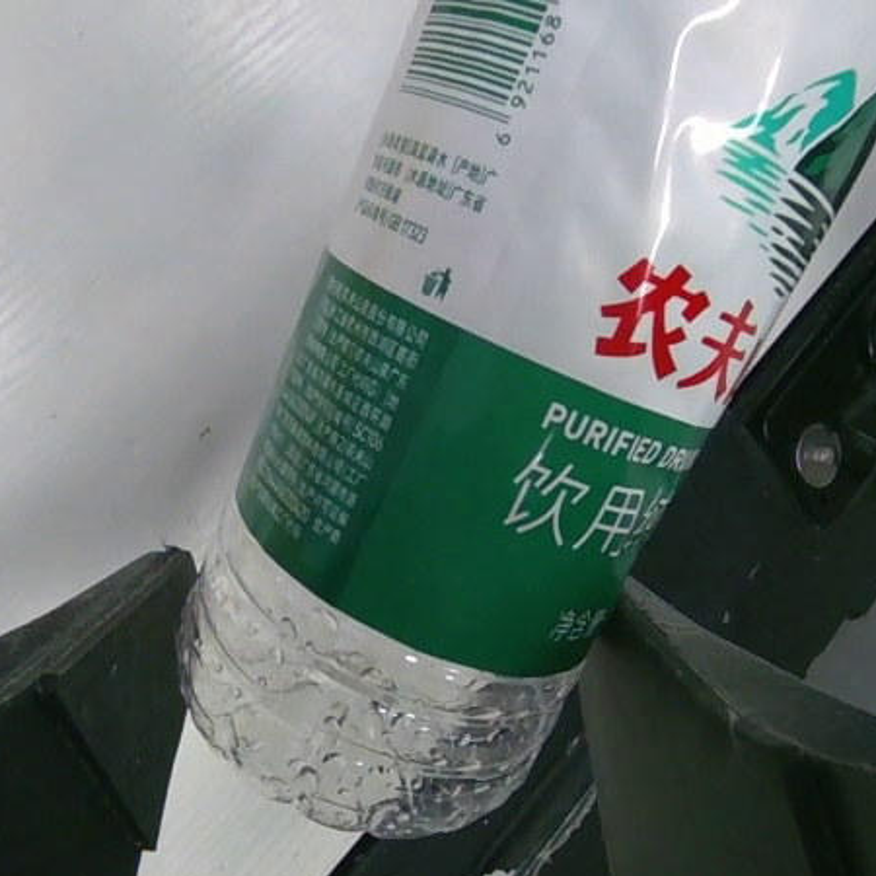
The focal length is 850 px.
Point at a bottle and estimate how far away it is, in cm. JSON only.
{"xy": [620, 146], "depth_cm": 9.1}
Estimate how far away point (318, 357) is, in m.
0.11
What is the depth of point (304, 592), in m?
0.11
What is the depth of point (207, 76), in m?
0.27
